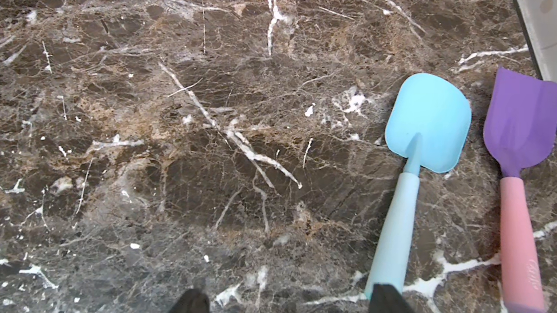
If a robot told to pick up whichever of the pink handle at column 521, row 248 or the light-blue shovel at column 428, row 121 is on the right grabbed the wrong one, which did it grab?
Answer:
The light-blue shovel
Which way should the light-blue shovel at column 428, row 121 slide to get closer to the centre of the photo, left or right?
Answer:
Left
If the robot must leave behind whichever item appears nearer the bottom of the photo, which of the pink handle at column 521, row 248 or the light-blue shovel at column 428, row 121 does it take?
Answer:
The light-blue shovel
